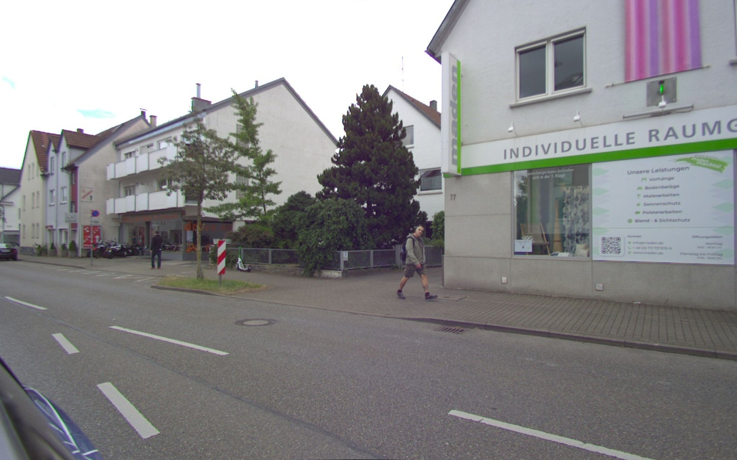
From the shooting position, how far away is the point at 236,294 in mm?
10541

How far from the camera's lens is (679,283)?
767 cm

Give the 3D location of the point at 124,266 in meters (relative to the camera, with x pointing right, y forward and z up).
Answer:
(-13.97, 22.45, -2.18)

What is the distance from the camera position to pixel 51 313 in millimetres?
7821

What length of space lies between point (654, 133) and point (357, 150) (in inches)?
395

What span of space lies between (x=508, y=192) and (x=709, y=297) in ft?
14.4

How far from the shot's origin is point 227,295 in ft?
35.1

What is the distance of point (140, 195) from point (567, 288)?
3109 centimetres

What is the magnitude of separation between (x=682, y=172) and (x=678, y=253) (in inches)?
62.8

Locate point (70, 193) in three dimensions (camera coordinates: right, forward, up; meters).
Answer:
(-24.58, 32.15, 2.88)

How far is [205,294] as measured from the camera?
35.8ft

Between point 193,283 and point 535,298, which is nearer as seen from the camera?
point 535,298

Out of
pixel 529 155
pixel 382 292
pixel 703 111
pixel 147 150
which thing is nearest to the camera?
pixel 703 111

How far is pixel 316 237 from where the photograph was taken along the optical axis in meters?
13.9

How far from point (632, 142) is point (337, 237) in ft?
29.4

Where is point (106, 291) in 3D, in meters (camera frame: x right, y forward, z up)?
(-7.80, 11.63, -1.85)

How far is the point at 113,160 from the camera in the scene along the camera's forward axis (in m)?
32.5

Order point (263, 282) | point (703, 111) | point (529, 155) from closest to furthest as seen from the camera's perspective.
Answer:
point (703, 111), point (529, 155), point (263, 282)

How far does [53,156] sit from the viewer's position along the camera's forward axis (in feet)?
117

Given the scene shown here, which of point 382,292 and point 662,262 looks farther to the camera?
point 382,292

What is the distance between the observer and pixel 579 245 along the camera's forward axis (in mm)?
9315

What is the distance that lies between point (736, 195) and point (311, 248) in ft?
38.7
